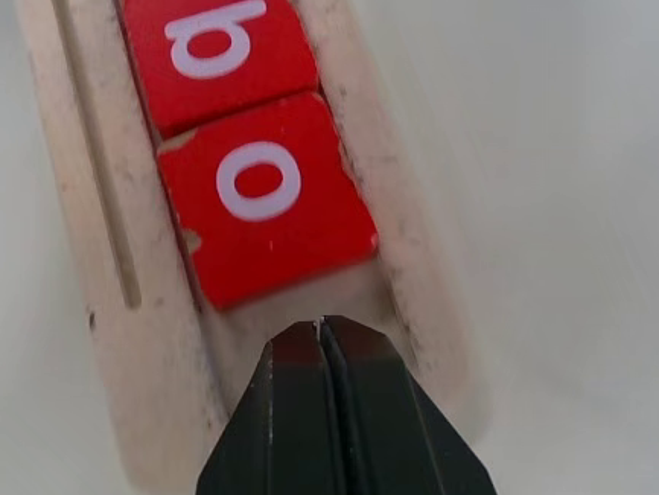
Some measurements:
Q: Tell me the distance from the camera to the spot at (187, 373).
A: about 9.4cm
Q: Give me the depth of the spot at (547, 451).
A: about 10.5cm
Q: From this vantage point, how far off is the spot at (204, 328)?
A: about 10.0cm
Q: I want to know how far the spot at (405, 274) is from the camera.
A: about 10.4cm
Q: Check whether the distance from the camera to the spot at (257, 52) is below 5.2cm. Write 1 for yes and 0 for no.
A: 0
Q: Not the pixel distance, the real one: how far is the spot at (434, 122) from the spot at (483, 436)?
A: about 6.1cm
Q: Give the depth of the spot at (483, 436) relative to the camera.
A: about 10.6cm
